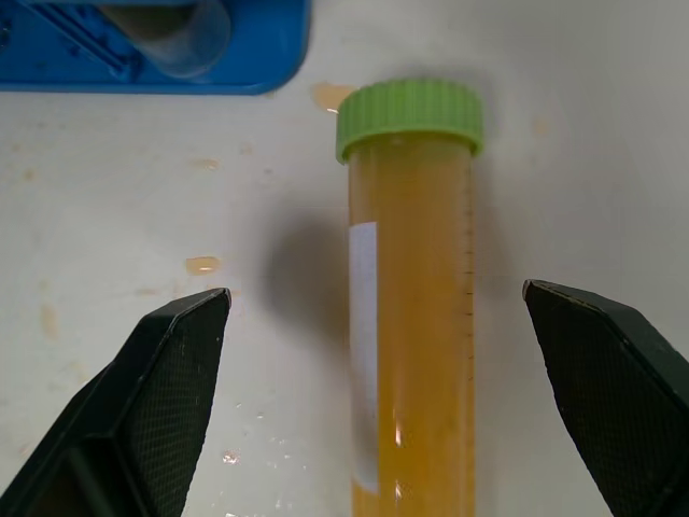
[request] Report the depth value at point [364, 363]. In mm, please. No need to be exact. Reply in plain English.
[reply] Depth: 97 millimetres.
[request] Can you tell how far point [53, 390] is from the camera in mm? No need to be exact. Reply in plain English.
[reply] Around 131 millimetres.
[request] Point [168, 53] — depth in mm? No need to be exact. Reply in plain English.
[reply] I'd estimate 116 millimetres.
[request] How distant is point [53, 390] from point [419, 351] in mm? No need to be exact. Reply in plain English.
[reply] I get 115 millimetres.
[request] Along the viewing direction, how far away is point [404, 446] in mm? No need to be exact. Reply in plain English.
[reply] Close to 94 millimetres.
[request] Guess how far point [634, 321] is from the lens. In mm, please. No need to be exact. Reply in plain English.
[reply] Estimated at 70 millimetres.
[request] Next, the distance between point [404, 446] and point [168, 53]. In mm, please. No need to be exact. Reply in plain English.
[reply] Somewhere around 117 millimetres.
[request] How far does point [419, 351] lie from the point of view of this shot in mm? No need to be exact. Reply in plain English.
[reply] 94 millimetres or so.
